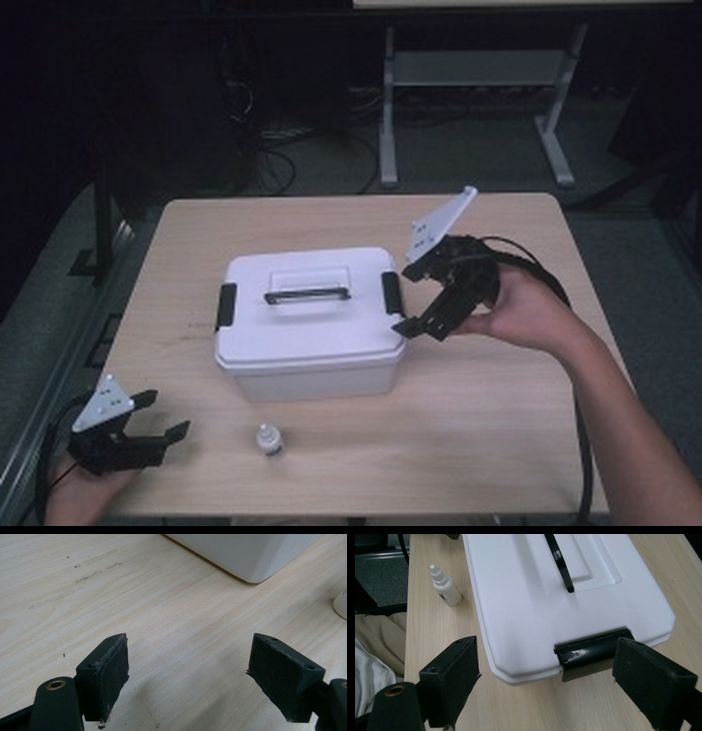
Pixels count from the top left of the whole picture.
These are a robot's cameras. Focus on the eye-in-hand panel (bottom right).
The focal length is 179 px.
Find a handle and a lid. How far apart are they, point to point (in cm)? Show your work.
Handle: at (559, 560), depth ~ 15.7 cm
Lid: at (551, 599), depth ~ 16.3 cm
Offset in the image plane ~ 3.4 cm
Depth offset = 16.3 - 15.7 = 0.6 cm
Straight-line distance = sqrt(offset in the image plane**2 + depth offset**2) = sqrt(3.4**2 + 0.6**2) = 3.5 cm
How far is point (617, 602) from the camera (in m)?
0.167
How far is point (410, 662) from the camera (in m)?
0.282
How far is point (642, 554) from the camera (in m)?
0.384
